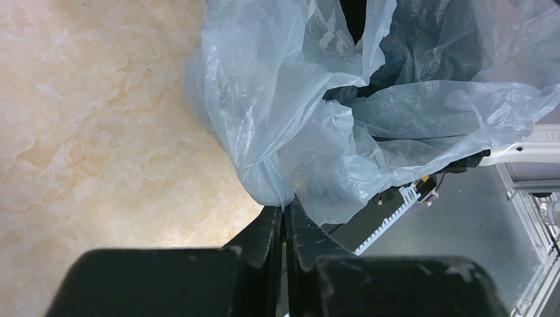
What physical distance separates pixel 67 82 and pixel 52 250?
0.203 meters

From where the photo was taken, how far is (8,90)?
12.84 inches

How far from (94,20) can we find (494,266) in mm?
910

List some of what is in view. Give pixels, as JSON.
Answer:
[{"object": "bag", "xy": [310, 119]}]

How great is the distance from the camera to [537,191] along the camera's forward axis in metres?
0.713

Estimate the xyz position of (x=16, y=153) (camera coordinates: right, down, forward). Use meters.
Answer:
(-0.306, -0.006, 0.322)

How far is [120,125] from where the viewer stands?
0.371 meters

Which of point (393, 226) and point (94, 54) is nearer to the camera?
point (94, 54)

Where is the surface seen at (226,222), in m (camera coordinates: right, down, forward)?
(-0.086, 0.094, 0.417)

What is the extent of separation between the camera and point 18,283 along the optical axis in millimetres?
311

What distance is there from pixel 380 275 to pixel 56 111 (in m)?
0.430

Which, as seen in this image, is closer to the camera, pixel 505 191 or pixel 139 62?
pixel 139 62

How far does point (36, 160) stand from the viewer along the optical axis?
330mm

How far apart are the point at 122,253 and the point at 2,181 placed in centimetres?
40.8

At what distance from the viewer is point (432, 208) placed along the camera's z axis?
1.971 feet

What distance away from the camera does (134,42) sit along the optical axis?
0.391m

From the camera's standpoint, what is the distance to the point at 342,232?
0.492 m

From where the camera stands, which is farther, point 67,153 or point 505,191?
point 505,191
